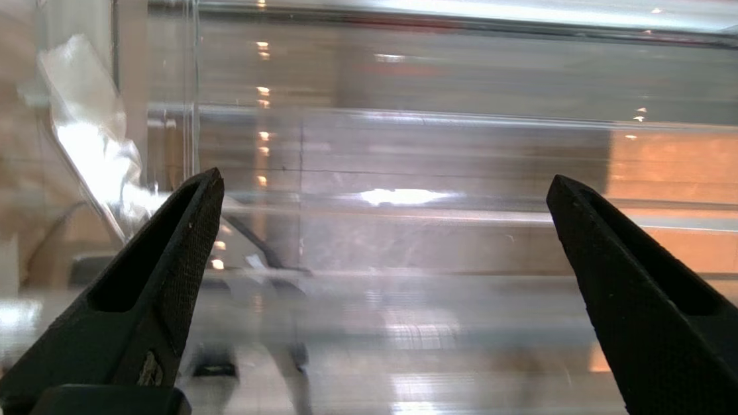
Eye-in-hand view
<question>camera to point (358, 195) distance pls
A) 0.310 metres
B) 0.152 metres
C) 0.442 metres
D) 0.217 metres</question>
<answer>A) 0.310 metres</answer>
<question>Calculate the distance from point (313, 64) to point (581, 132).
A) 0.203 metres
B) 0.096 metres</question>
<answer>A) 0.203 metres</answer>
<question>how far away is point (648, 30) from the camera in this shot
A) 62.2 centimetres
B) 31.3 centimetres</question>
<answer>B) 31.3 centimetres</answer>
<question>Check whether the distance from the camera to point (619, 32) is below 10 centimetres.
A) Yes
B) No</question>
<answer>B) No</answer>
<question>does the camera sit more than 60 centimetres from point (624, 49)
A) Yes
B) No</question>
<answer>B) No</answer>
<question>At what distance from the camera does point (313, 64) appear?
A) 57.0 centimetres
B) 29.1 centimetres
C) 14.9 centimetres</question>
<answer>B) 29.1 centimetres</answer>
